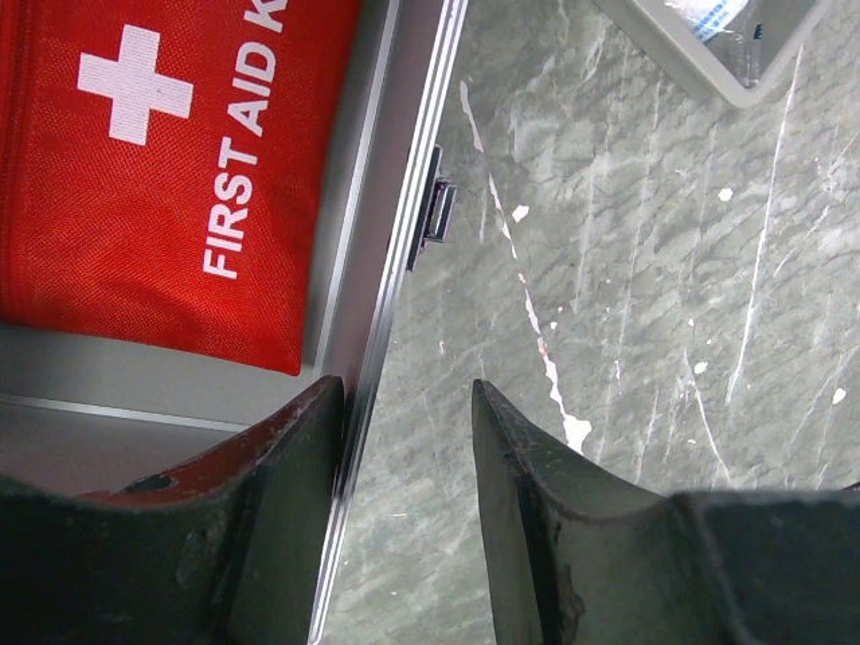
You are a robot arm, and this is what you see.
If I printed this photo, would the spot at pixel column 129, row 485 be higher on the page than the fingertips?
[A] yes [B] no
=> B
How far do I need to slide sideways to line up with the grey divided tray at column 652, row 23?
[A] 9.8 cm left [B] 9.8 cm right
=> B
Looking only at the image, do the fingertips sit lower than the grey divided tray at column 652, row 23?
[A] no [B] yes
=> B
